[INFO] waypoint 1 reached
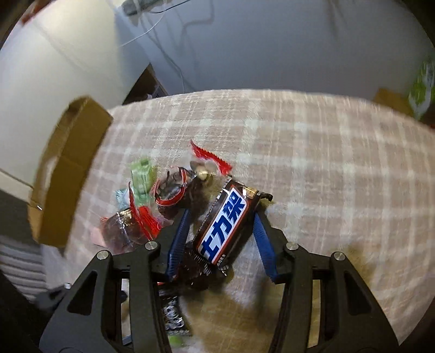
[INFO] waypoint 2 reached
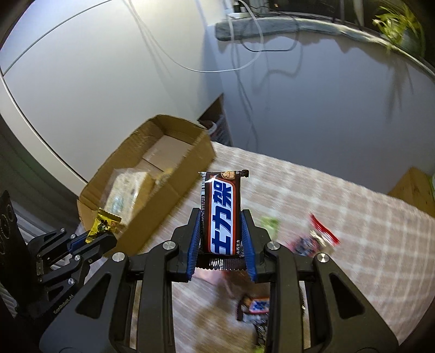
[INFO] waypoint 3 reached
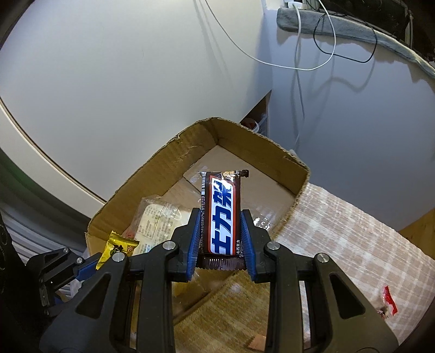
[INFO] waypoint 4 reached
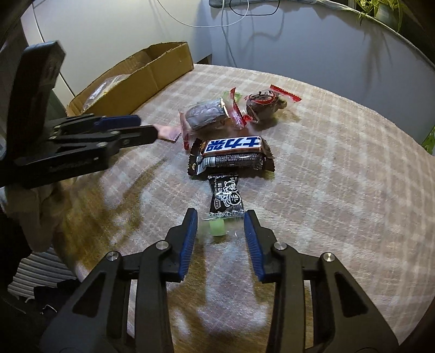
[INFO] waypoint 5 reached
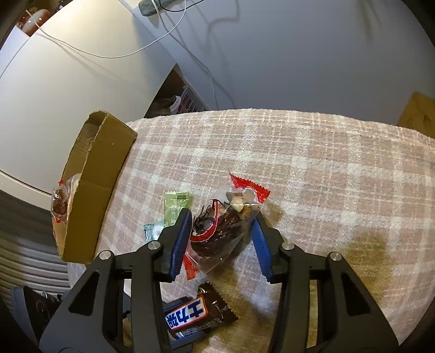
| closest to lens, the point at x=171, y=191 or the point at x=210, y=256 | the point at x=210, y=256 |
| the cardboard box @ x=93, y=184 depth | 7 inches |
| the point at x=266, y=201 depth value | 5 inches |
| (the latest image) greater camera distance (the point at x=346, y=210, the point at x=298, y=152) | the point at x=298, y=152 |
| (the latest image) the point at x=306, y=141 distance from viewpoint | 5 inches |
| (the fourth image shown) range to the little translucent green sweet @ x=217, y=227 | 5 inches |
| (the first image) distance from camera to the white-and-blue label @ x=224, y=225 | 4 inches |
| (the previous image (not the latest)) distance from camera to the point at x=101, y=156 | 4 inches |
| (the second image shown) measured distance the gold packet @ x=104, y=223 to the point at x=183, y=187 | 5 inches |
